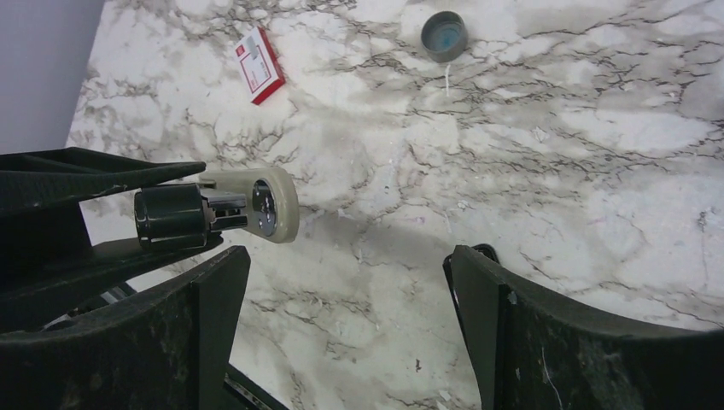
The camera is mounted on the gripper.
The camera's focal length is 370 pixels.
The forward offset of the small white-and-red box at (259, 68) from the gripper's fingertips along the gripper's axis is 25 cm.
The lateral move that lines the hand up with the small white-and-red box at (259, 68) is 9 cm left.
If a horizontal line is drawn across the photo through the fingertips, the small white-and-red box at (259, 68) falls above it.
